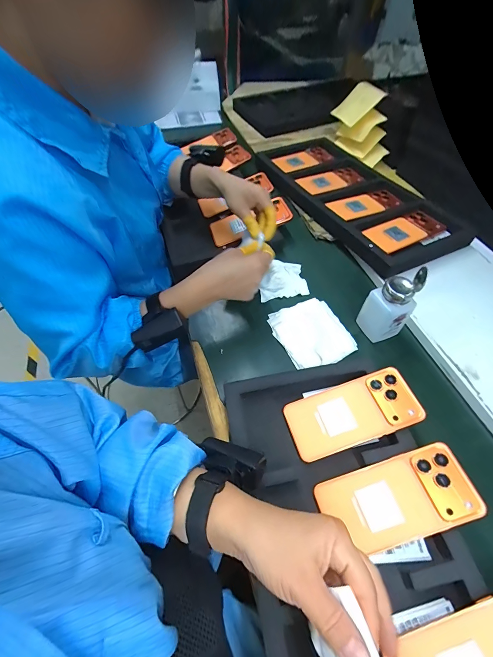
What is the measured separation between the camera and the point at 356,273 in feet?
1.79

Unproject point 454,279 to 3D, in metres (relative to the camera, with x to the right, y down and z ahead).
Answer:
(0.369, -0.088, 0.526)

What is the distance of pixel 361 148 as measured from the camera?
788mm

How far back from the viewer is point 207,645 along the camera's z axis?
27.4cm

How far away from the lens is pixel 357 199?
25.48 inches

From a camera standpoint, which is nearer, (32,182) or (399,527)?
(32,182)

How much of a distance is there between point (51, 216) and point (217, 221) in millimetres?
378

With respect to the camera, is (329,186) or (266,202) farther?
(329,186)

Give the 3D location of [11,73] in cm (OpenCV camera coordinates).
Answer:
(-20.5, -22.3, 25.9)

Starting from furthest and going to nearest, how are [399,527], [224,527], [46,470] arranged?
[399,527], [224,527], [46,470]

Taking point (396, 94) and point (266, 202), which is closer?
point (266, 202)

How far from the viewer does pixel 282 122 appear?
88.1 cm

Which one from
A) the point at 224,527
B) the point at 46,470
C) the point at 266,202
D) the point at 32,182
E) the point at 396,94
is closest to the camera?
the point at 46,470

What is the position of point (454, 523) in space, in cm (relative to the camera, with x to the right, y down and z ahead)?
(21.5, 20.2, 30.7)

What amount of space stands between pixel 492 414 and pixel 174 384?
0.62 meters

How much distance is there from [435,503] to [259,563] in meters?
0.21

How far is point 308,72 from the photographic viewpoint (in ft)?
4.20

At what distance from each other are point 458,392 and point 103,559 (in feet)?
1.49

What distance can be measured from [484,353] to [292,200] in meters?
0.47

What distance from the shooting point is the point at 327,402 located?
1.294 feet

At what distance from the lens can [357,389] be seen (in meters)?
0.40

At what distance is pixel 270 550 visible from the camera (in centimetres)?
23.0

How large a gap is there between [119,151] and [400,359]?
49.0 cm
